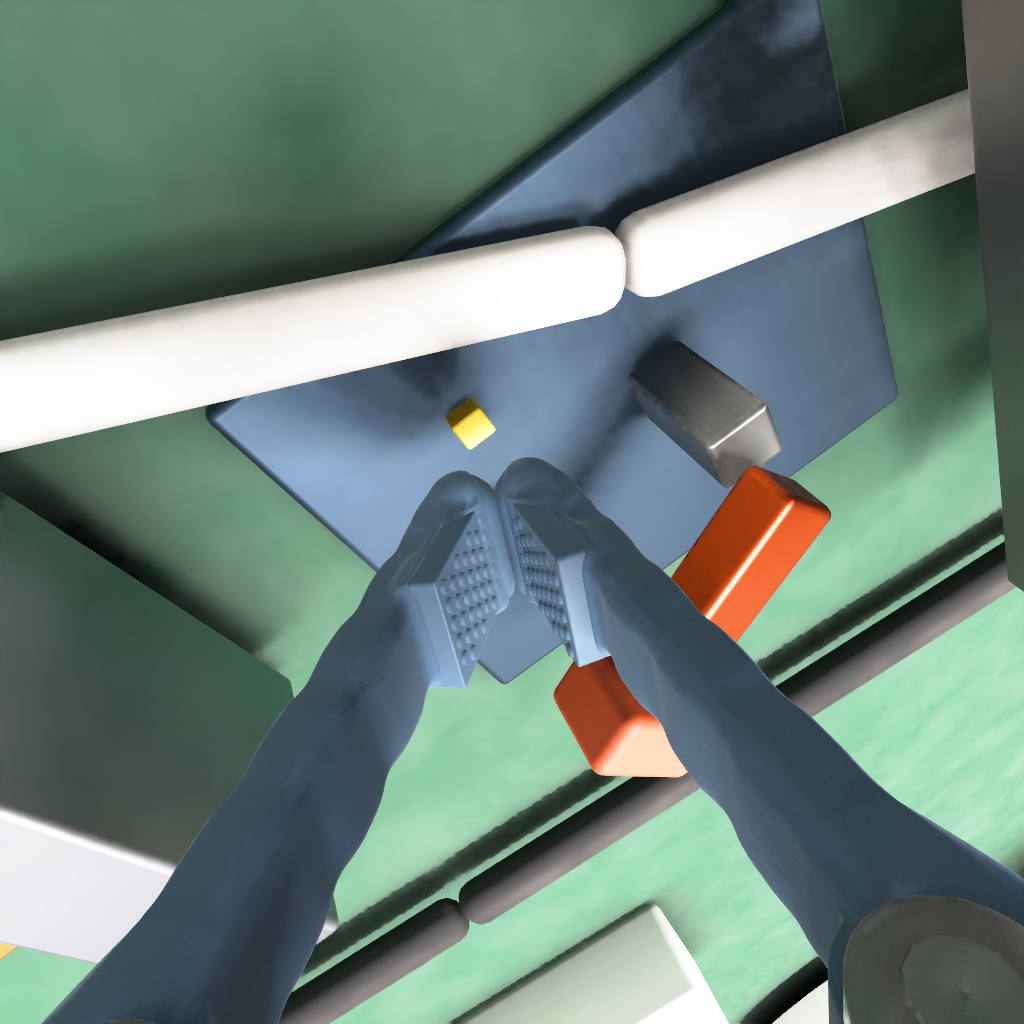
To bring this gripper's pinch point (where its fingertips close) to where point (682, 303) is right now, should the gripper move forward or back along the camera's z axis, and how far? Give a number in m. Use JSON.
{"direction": "forward", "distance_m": 0.049}

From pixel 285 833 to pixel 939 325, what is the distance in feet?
0.949

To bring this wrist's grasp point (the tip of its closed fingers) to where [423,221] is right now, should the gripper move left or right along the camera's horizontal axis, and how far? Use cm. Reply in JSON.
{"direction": "left", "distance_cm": 2.1}

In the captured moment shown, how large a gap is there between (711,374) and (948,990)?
0.173m

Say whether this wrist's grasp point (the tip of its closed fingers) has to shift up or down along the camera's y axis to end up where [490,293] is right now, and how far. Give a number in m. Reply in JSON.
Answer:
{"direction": "up", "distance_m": 0.054}

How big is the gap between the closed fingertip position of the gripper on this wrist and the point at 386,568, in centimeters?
3.9

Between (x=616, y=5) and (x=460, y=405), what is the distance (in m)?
0.105

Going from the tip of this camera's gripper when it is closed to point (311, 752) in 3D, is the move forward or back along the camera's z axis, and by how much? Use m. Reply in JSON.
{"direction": "back", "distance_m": 0.071}

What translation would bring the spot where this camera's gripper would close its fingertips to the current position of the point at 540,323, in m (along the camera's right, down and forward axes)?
(0.009, -0.050, 0.012)

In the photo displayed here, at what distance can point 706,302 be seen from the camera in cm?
22.9

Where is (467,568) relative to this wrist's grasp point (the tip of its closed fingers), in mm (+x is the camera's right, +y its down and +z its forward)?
(-7, 9, -26)

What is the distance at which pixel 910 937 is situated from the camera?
65 mm

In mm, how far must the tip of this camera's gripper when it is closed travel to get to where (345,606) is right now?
98

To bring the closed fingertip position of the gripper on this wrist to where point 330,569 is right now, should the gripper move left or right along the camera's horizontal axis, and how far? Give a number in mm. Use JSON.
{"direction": "left", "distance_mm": 57}

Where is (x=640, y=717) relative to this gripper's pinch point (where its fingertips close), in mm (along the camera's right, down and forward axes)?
(35, 51, 20)

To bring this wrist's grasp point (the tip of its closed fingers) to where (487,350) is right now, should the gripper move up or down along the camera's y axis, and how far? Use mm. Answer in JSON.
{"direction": "up", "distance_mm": 48}

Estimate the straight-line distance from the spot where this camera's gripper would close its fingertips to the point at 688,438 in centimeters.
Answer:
6.5

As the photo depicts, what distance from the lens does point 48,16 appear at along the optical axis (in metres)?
0.144

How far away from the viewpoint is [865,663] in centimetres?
35.2

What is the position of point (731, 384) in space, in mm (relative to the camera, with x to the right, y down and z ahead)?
(60, -35, 207)
